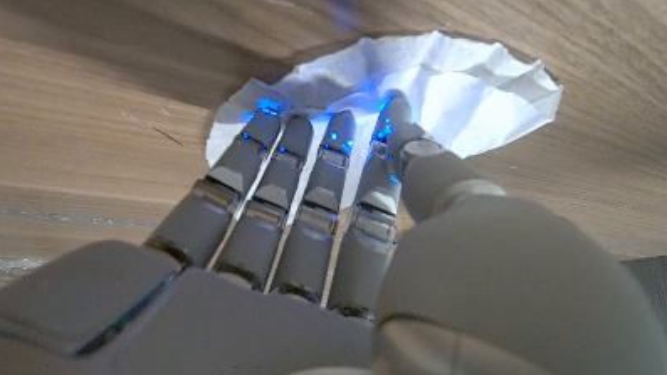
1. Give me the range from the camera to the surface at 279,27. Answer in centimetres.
Approximately 13.4 cm.
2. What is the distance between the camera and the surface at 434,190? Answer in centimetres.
Close to 8.9 cm.
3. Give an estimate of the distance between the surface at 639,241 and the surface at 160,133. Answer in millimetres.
approx 540 mm
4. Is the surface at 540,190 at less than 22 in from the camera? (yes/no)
Yes
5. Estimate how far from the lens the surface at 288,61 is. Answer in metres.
The surface at 288,61 sits about 0.150 m away.
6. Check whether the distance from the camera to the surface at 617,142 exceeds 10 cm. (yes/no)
Yes
